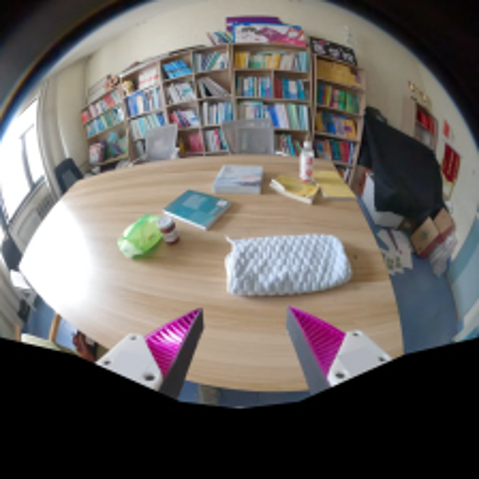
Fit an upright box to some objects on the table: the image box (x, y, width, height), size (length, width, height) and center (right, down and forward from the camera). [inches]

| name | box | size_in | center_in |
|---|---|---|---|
| white quilted pouch | [225, 235, 128, 60] | [14.0, 7.3, 2.0] | [5.5, 2.7, 20.2] |

